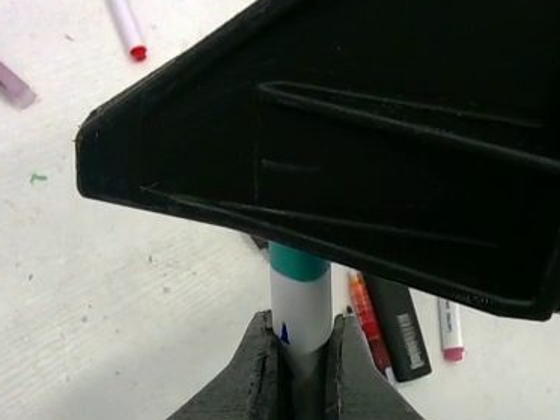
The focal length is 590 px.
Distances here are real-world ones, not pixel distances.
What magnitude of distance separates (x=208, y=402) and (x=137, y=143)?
43mm

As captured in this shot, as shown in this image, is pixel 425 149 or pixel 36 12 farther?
pixel 36 12

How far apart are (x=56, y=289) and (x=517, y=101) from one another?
0.866ft

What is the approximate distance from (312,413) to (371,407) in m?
0.04

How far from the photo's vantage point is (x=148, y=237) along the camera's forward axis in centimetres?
32.4

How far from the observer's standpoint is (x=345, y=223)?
97 mm

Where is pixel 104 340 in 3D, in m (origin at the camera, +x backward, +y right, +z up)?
(-0.297, -0.085, -0.064)

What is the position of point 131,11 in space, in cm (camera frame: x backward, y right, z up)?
(-36.8, -8.7, 11.9)

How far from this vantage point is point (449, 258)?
3.57 inches

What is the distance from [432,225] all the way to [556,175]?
22 millimetres

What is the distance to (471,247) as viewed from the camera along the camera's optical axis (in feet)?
0.30

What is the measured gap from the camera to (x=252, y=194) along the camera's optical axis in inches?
3.90

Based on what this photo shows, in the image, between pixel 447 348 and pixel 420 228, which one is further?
pixel 447 348

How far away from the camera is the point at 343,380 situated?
0.331 ft

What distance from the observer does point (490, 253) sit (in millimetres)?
90

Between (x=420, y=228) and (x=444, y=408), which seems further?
(x=444, y=408)

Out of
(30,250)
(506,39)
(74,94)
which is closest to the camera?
(506,39)

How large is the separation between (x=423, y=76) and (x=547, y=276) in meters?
0.03

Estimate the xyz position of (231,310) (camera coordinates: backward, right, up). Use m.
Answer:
(-0.324, -0.026, -0.055)

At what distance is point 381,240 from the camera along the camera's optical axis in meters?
0.09

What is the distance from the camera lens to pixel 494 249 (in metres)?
0.09

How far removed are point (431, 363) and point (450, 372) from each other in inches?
0.60

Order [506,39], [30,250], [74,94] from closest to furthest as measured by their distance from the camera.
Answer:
[506,39], [30,250], [74,94]
